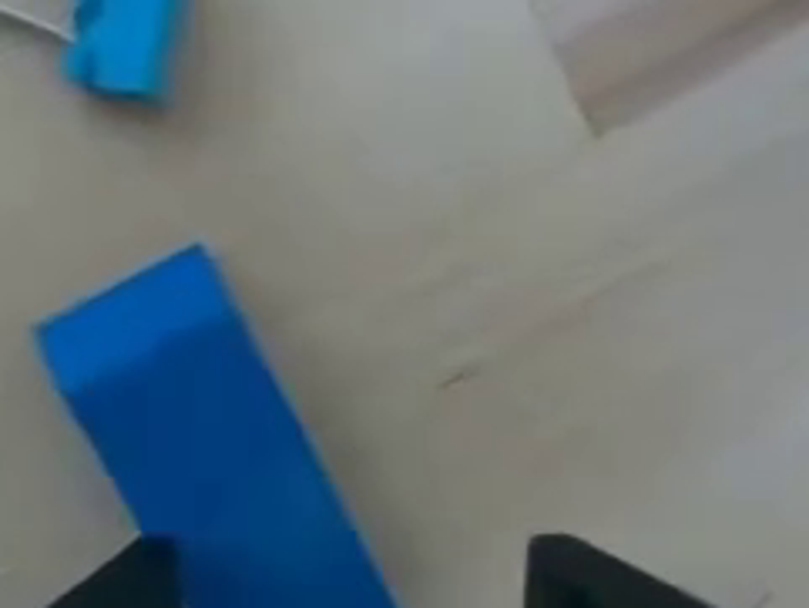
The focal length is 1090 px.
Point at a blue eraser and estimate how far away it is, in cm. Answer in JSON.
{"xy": [223, 482], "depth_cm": 10.2}
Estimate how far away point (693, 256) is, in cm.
11.6
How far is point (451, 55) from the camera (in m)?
0.109
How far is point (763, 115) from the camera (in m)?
0.113
